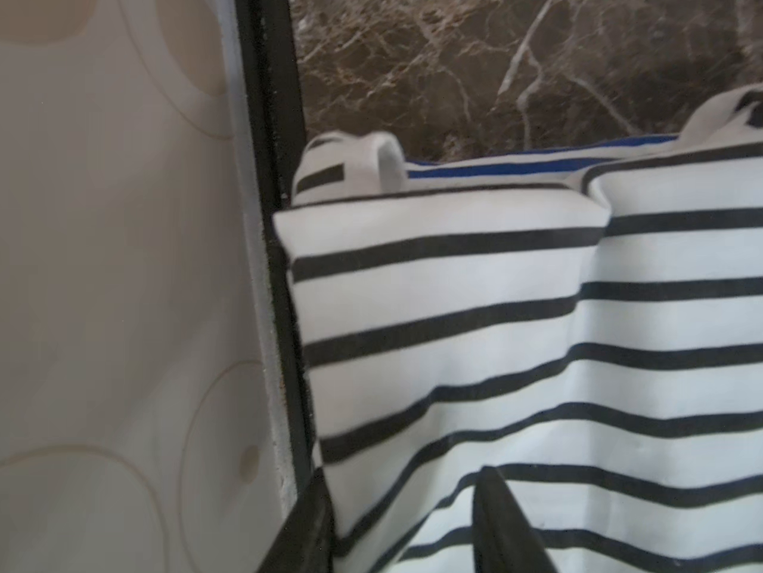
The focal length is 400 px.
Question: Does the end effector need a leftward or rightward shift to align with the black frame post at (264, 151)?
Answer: left

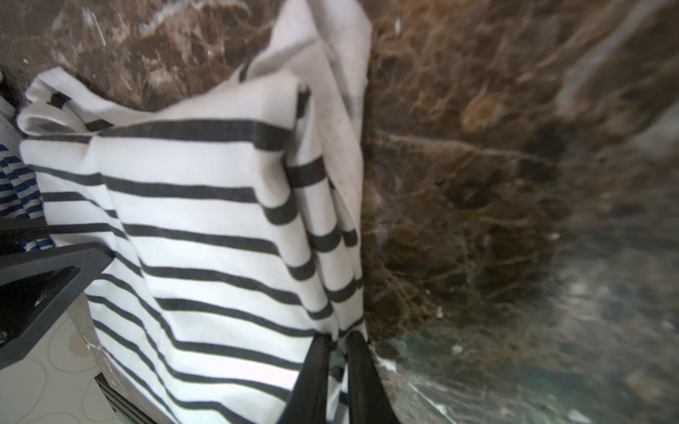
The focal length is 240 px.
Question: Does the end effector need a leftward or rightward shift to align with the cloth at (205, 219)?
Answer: left

